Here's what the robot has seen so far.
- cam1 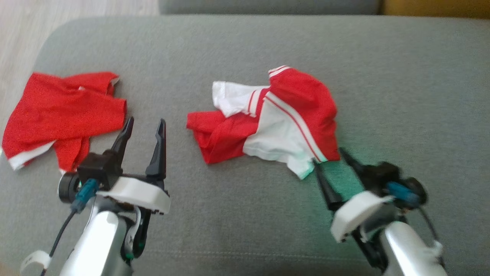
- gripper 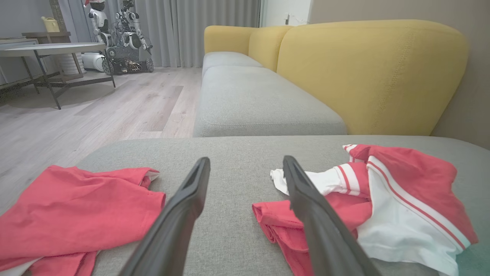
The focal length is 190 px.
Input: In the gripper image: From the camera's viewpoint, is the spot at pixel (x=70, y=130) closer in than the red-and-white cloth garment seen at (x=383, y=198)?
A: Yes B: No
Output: B
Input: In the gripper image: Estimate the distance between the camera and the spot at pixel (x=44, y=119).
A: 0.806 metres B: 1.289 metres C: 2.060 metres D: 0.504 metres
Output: B
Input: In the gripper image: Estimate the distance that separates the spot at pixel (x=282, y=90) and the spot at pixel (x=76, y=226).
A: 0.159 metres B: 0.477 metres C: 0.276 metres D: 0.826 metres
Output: D
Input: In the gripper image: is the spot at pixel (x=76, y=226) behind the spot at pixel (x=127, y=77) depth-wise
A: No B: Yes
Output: A
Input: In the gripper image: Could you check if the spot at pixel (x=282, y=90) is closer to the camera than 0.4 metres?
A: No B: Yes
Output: A
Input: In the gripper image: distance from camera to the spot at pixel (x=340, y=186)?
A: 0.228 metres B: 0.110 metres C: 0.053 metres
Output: A
